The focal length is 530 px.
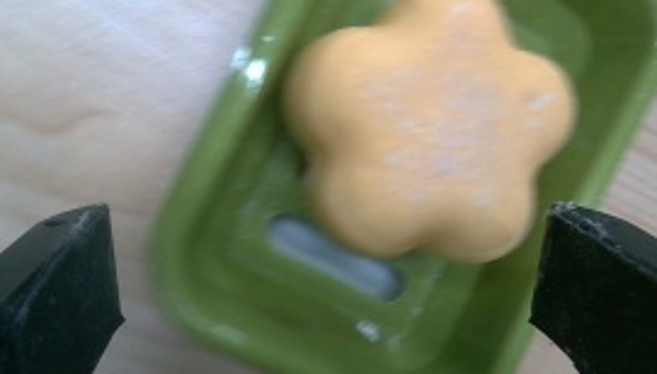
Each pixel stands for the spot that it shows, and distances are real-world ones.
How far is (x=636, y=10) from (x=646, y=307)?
0.095 m

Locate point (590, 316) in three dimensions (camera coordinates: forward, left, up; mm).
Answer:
(86, -42, -21)

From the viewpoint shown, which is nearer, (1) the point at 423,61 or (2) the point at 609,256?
(2) the point at 609,256

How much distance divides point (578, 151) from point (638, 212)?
5.7cm

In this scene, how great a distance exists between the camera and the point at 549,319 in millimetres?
97

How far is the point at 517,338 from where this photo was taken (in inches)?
5.33

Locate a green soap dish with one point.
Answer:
[209, 227]

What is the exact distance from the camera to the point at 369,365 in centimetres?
13.6

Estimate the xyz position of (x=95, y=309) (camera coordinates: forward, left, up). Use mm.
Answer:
(85, 39, -20)

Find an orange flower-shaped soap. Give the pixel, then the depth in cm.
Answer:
[432,122], 11.4 cm

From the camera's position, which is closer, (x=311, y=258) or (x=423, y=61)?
(x=423, y=61)

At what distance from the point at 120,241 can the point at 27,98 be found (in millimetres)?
45

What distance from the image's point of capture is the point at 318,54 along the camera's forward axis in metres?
0.113

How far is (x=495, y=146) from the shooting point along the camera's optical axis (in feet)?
0.385

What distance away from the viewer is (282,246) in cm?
14.4

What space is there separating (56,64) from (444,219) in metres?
0.108

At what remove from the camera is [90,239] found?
83mm

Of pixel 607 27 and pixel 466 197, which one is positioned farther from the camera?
pixel 607 27

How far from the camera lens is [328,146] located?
115 mm
